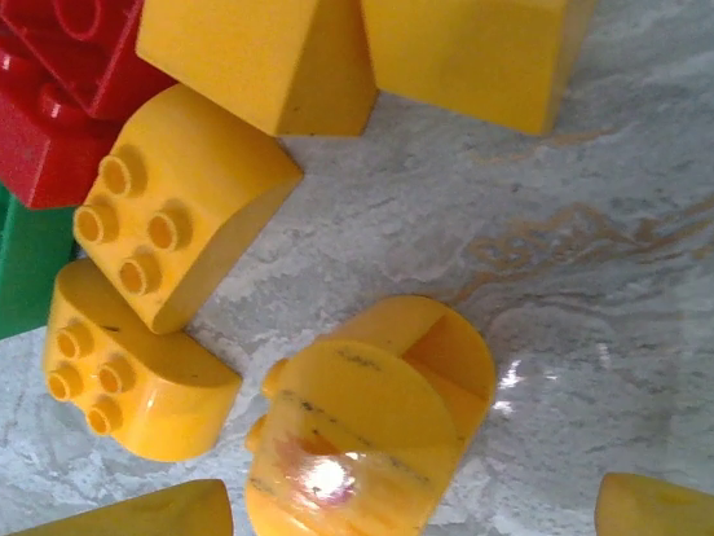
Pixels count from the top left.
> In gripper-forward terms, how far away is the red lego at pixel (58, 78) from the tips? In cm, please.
~4.8 cm
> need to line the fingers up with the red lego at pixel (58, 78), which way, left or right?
left
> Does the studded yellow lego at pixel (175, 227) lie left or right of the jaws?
left
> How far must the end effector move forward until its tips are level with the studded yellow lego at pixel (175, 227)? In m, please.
~0.036 m
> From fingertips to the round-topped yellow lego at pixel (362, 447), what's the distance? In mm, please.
~14 mm
